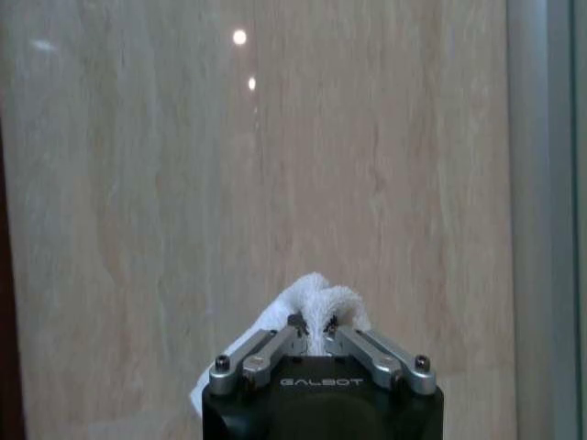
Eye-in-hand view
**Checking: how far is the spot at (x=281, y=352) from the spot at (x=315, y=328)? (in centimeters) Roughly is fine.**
4 cm

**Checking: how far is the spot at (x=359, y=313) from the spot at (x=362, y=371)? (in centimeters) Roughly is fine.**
7 cm

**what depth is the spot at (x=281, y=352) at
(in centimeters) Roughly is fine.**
16 cm

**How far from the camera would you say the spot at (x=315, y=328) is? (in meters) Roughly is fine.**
0.20 m

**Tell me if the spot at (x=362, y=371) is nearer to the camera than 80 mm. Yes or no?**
No

